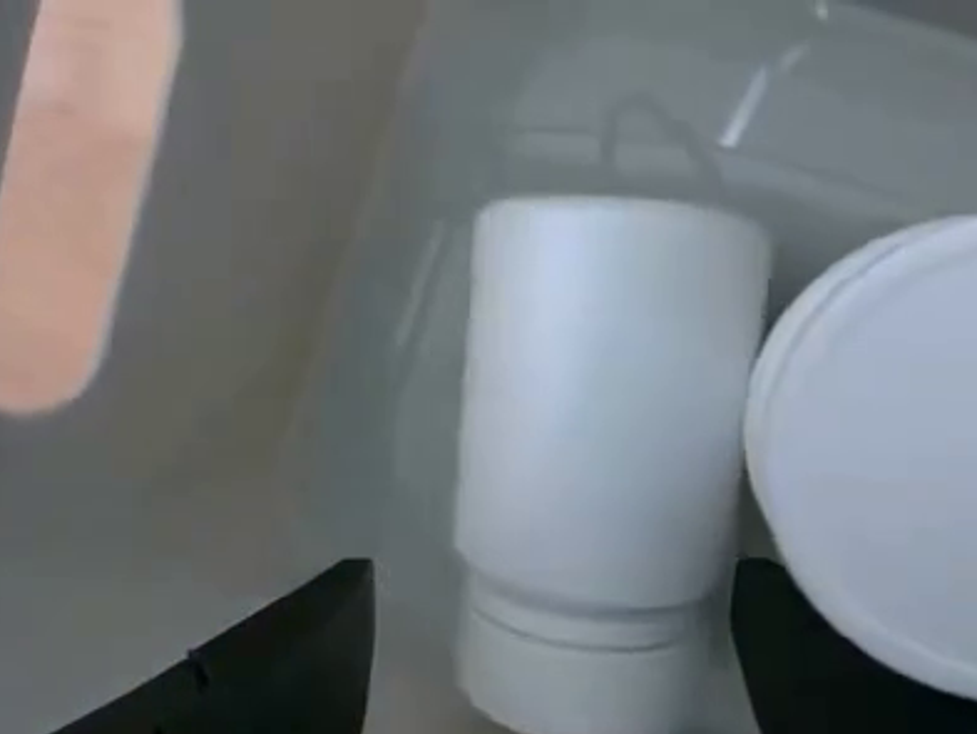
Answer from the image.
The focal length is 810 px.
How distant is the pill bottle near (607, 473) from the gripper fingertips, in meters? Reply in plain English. The distance separating the pill bottle near (607, 473) from the fingertips is 0.026 m.
